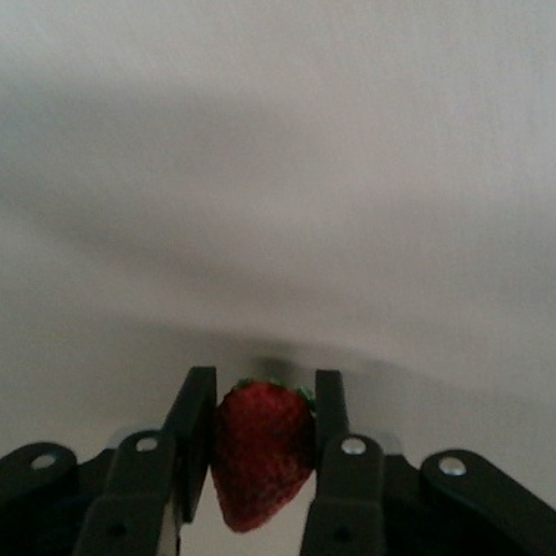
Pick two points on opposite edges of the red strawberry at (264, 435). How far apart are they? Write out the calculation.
Real span ≈ 3.4 cm
Opposite edges: (264, 381), (264, 522)
Span in the image = 522 − 381 = 141 px
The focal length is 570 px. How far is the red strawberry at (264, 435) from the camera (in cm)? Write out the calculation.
Depth = focal length × real span ÷ span in the image = 570 × 3.4 ÷ 141 = 13.7 cm
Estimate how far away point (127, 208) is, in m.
0.170
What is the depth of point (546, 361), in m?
0.174
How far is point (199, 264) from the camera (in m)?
0.172
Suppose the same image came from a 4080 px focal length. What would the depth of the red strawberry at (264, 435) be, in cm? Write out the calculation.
Depth = focal length × real span ÷ span in the image = 4080 × 3.4 ÷ 141 = 98.4 cm
